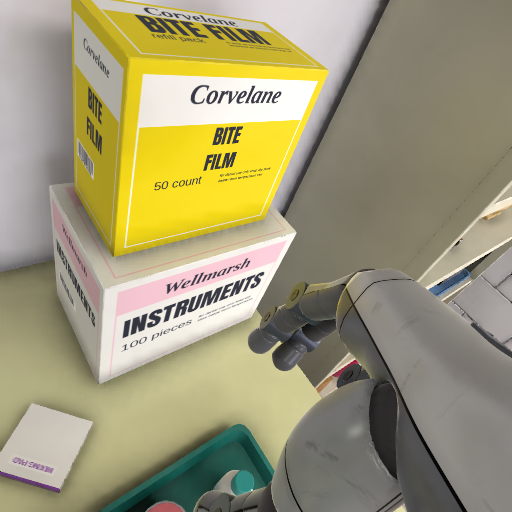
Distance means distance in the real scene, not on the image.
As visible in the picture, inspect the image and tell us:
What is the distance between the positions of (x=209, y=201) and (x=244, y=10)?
10.71 inches

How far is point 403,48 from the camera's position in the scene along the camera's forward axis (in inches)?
23.62

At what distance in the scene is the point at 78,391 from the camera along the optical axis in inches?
19.09

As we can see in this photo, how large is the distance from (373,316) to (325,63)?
0.64m

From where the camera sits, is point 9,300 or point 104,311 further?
point 9,300

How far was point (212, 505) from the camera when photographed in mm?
140

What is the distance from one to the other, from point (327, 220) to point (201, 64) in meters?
0.56

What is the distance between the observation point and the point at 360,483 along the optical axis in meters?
0.09

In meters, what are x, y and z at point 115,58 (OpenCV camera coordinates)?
(-0.099, -0.139, 0.268)

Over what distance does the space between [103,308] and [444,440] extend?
363 millimetres

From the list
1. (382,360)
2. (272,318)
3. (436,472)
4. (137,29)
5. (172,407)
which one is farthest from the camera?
(172,407)

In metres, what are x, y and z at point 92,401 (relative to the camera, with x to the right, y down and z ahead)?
(-0.207, 0.185, 0.482)

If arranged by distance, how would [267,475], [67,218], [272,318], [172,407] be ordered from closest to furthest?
[272,318]
[67,218]
[267,475]
[172,407]

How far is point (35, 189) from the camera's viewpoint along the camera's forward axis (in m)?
0.50

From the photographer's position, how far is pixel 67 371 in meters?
0.50

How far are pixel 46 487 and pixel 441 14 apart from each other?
78.2 centimetres

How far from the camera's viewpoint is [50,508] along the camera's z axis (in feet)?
1.31

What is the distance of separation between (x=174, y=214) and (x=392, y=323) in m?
0.32

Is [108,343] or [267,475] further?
[267,475]

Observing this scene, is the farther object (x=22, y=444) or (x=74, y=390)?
(x=74, y=390)

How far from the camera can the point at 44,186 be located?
50.7 cm

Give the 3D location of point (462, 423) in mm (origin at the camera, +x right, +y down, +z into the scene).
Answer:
(38, 31, 71)

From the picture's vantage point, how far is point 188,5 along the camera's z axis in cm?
44.6
